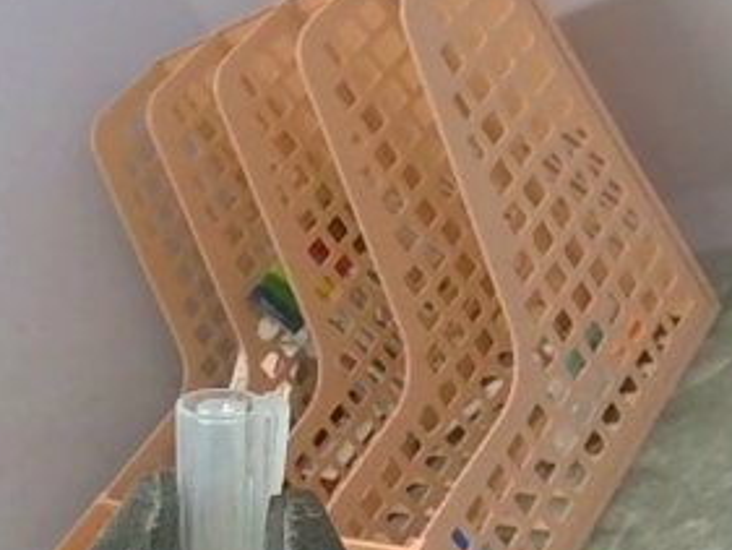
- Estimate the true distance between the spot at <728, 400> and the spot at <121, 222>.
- 18.0 in
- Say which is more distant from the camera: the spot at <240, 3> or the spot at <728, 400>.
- The spot at <240, 3>
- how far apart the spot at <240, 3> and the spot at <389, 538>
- 17.3 in
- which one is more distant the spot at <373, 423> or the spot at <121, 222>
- The spot at <121, 222>
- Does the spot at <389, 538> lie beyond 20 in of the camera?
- Yes
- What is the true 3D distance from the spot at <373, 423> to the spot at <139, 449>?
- 6.8 in
